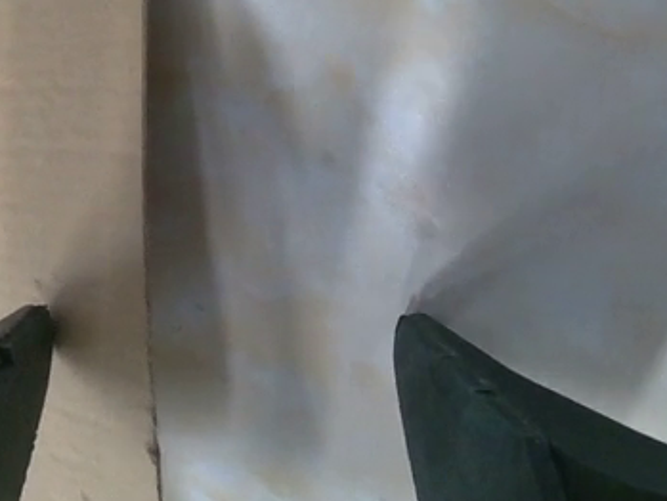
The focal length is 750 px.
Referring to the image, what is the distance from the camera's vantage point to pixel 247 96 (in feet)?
0.461

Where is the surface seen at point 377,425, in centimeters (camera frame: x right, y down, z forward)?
(0.9, 3.9, 17.3)

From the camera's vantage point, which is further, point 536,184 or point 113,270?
point 113,270

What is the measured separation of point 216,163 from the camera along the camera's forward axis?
0.152 meters

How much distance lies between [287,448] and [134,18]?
0.110m

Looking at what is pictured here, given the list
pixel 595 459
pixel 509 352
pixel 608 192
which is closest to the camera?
pixel 595 459

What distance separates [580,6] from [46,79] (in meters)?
0.101

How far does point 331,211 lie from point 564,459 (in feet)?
0.250

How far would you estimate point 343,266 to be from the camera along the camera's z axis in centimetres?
15.3

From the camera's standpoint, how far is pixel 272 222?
6.06 inches

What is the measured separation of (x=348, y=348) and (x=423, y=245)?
33 mm

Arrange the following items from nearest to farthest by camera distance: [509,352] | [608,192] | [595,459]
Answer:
1. [595,459]
2. [608,192]
3. [509,352]

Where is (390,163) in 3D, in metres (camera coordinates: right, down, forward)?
(0.010, -0.016, 0.137)

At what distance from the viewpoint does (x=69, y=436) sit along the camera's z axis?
165mm

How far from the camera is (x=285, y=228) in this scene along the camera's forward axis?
0.504 ft

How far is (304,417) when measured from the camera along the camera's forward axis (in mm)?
181

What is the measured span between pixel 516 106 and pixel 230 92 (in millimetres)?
52

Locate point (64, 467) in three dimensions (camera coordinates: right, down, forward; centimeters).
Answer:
(-6.2, 5.0, 16.8)

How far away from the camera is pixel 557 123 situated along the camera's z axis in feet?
0.403

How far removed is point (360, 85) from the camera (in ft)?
0.430

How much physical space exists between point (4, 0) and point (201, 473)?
0.135 metres

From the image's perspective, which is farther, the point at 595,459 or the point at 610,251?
the point at 610,251

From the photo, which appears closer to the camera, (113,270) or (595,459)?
(595,459)
